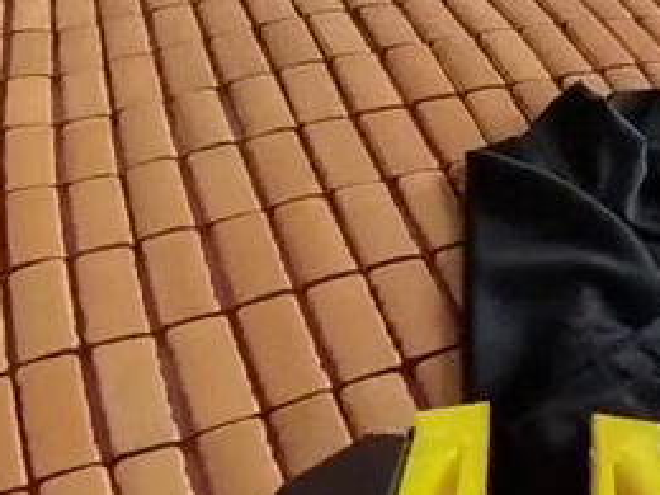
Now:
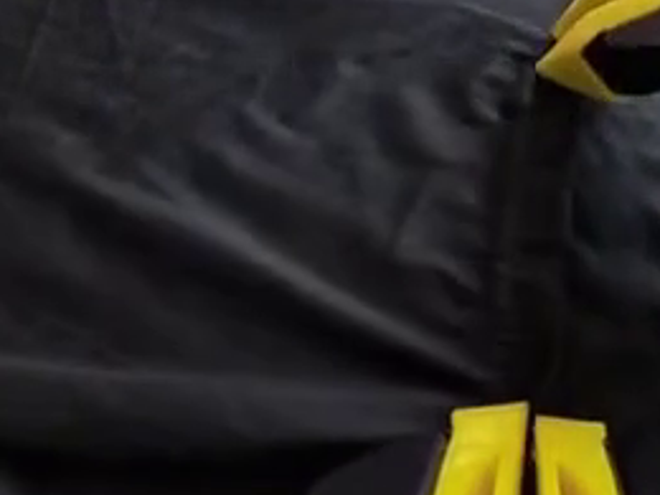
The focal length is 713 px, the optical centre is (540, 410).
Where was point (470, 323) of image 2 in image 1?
out of view
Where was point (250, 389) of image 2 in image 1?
out of view
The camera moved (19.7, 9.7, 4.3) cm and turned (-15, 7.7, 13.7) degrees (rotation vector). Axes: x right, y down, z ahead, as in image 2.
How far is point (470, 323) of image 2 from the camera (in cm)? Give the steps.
In image 1: out of view, so can't triangulate
Depth by eye ≈ 20.1 cm
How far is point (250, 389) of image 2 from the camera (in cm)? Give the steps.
In image 1: out of view, so can't triangulate
Depth by eye ≈ 18.0 cm
